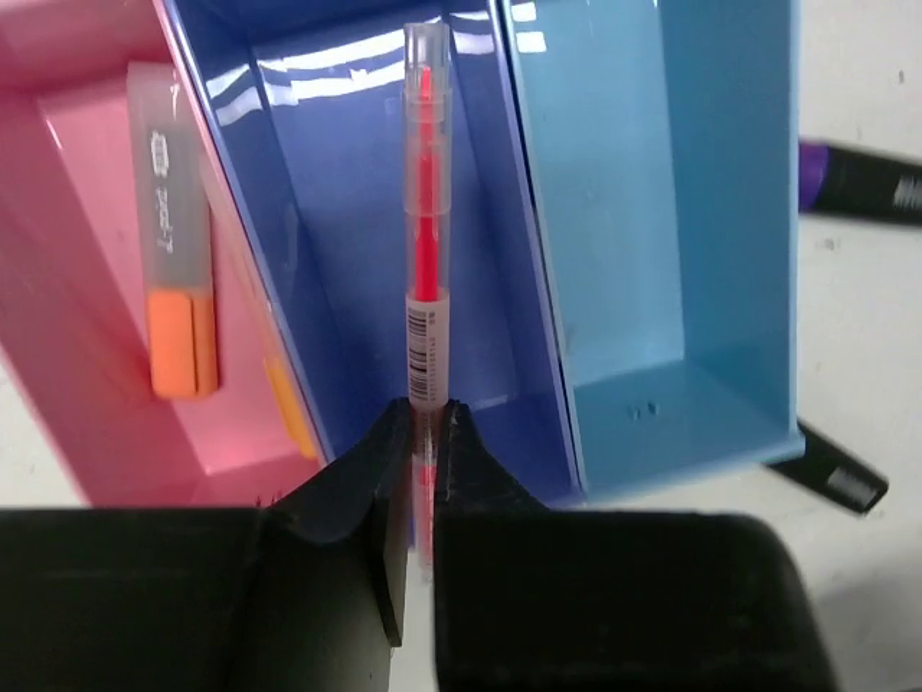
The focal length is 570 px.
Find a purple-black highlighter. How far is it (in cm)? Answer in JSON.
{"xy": [853, 183], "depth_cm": 21.7}
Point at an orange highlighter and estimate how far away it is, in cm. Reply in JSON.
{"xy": [164, 136], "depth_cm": 18.4}
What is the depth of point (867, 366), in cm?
26.3
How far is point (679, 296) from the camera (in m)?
0.238
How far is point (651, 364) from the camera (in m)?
0.247
